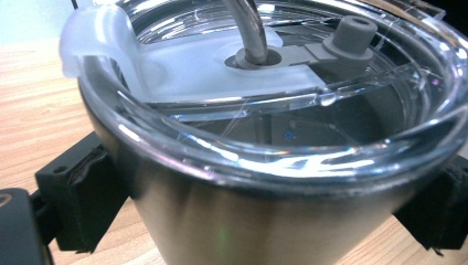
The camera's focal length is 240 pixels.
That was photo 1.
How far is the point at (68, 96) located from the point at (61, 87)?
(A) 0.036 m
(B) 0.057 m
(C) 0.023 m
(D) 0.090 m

(C) 0.023 m

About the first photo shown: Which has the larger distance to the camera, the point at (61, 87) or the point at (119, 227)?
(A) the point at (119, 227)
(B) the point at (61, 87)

(B) the point at (61, 87)

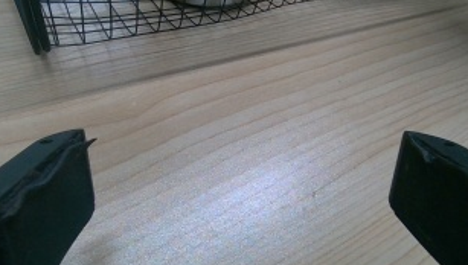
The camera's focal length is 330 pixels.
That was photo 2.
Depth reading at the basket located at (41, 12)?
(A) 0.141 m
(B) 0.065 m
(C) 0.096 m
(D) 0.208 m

(A) 0.141 m

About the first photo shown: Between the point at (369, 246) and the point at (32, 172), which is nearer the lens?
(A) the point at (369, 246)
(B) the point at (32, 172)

(A) the point at (369, 246)

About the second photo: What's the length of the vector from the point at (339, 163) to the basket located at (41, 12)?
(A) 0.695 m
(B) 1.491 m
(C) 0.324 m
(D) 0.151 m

(D) 0.151 m

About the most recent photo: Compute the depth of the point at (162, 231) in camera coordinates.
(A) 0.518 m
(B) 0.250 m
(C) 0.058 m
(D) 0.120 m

(D) 0.120 m

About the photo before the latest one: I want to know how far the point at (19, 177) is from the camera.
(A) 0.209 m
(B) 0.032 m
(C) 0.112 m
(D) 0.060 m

(A) 0.209 m

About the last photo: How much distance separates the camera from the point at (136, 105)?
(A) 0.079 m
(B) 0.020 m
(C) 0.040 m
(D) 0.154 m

(D) 0.154 m

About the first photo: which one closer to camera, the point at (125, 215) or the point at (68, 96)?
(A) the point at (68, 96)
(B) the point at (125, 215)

(B) the point at (125, 215)

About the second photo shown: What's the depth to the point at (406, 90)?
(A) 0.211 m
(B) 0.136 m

(A) 0.211 m

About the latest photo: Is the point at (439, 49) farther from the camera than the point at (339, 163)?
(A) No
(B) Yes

(B) Yes

